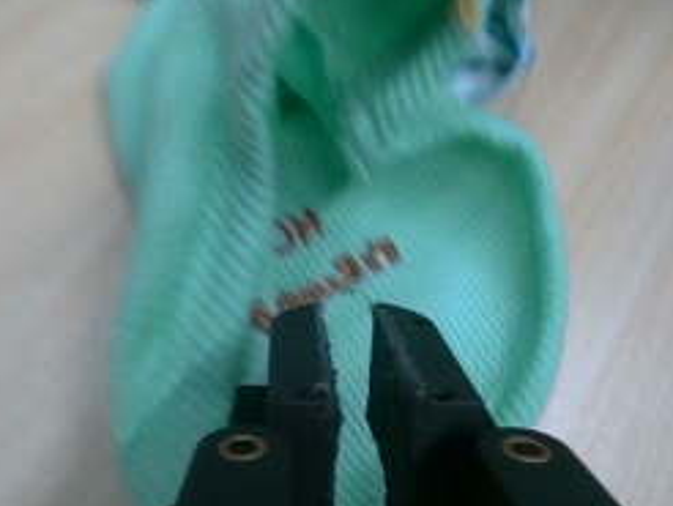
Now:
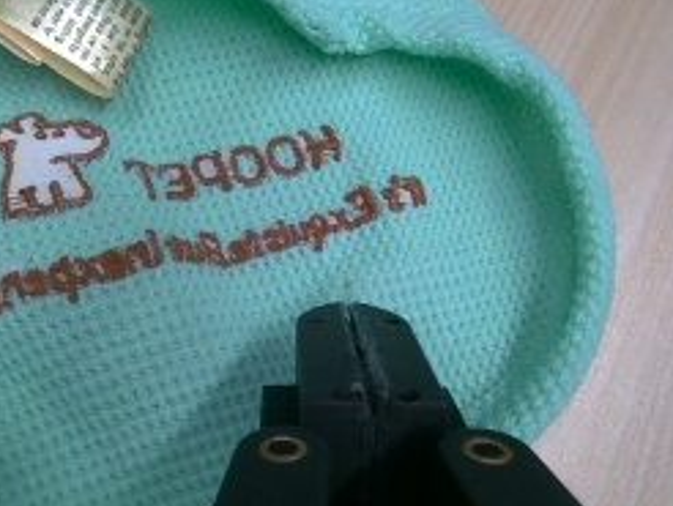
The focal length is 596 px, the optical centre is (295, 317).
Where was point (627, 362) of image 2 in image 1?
[611, 424]
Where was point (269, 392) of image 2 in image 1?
on the gripper
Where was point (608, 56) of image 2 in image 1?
[609, 166]
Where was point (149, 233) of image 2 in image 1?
moved
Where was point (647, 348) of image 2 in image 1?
[628, 414]
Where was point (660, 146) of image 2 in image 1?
[649, 244]
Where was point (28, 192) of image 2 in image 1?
moved
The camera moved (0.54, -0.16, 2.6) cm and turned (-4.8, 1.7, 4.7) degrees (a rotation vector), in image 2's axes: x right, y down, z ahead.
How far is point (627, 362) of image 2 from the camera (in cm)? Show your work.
In image 1: (611, 424)
Lens distortion: small
Without the rotation = (611, 424) rotated by (4.8, -1.7, -4.7) degrees = (591, 347)
Shift in x = 591 - 627 = -36 px
Pixels from centre = 591 - 295 = 296 px
Depth = (focal length * move right - pixels from centre * move ahead) / shift = (596 * 0.54 - 296 * 2.6) / (-36) = (321.84 - 769.6) / (-36) = -447.76 / (-36) = 12.4 cm
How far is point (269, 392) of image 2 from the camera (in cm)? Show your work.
In image 1: it moves with the camera, so can't triangulate
Depth by eye ≈ 8.7 cm
